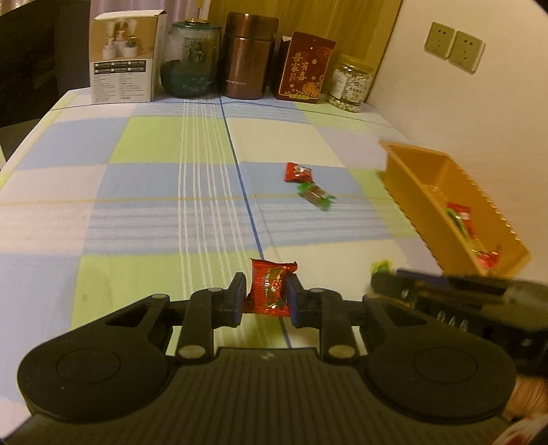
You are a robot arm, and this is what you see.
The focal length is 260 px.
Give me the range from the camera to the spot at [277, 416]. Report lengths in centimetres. Roughly 4.0 cm.
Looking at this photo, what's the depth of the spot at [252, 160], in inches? Its depth is about 13.9 in.
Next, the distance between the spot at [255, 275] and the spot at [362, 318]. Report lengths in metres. Roughly 0.074 m in a straight line.
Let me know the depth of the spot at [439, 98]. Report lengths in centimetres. The camera is 45.4 cm from the spot at [439, 98].
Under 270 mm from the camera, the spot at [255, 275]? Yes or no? yes
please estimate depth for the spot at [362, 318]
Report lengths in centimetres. Around 8.9 cm.
